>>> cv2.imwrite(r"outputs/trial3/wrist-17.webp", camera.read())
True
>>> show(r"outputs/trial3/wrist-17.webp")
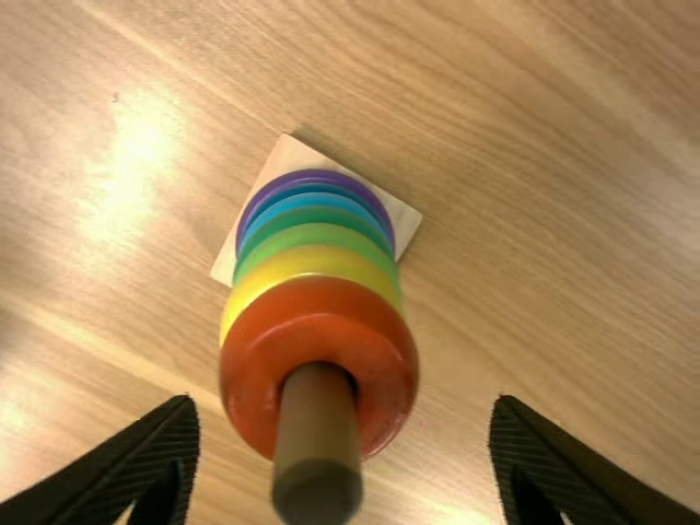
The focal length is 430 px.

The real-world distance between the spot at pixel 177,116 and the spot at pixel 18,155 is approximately 8.6 centimetres.
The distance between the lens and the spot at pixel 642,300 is 26.3 centimetres.
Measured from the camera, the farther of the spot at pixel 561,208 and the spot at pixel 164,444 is the spot at pixel 561,208.
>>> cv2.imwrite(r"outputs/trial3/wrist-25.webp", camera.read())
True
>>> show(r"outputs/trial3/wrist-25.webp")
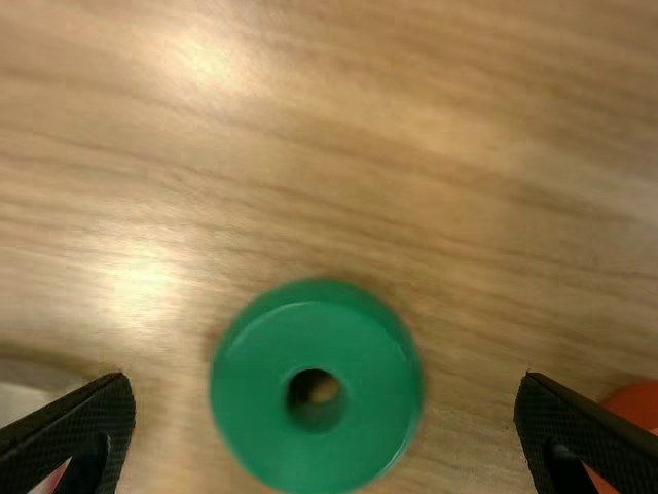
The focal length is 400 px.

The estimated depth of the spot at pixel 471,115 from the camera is 11.6 centimetres.
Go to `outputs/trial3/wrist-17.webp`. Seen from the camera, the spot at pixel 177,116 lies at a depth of 21.8 centimetres.
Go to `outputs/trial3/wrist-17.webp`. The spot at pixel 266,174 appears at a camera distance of 20.9 centimetres.
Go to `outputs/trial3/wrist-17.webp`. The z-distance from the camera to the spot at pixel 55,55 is 20.6 centimetres.
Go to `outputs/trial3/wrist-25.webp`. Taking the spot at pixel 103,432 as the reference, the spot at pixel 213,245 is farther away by 3.5 centimetres.
